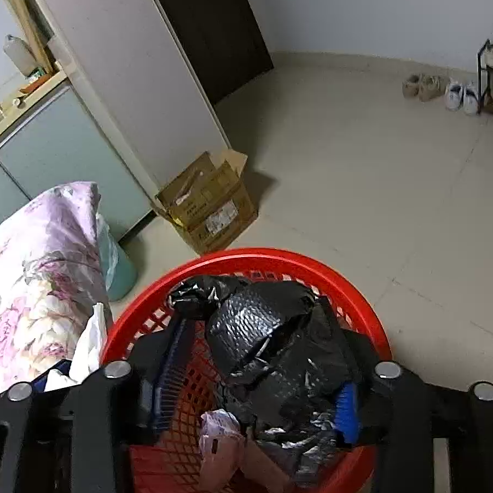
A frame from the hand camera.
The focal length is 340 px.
The cardboard box near (x=206, y=202) — how wide is it in reality (millimetres)? A rough figure will do. roughly 305 mm
Depth to the pink floral cloth near (x=9, y=313), please. [millimetres] A rough figure will do. Maybe 275 mm.
please estimate depth for the cardboard box near (x=206, y=202)
[millimetres] A rough figure will do. Approximately 1086 mm.
